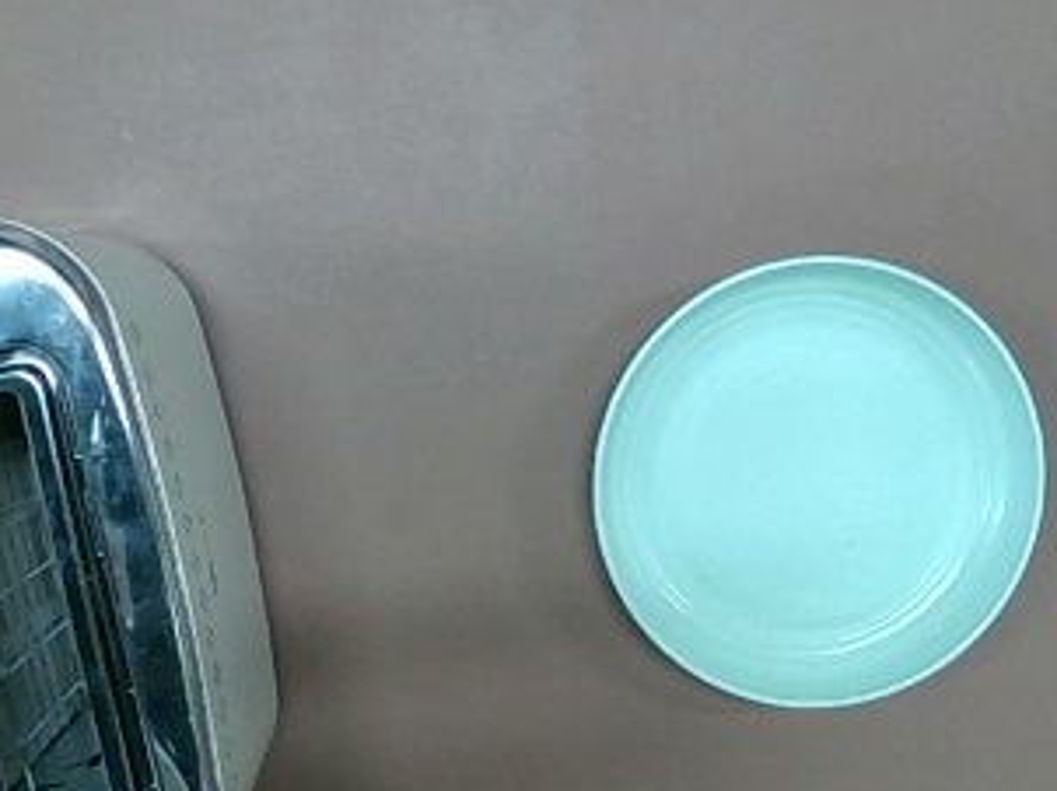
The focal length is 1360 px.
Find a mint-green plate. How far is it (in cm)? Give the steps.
Location: (817, 449)
Edge pixels: (596, 481), (1044, 481)
Size in the image = 1044 - 596 = 448 px
Real size ≈ 19.8 cm
Depth = focal length × real size / size in the image = 1360 × 19.8 / 448 = 60.1 cm
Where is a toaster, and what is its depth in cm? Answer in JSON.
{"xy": [1, 379], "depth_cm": 41.6}
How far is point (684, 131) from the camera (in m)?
0.596
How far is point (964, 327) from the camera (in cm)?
58.7
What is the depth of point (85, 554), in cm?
42.5
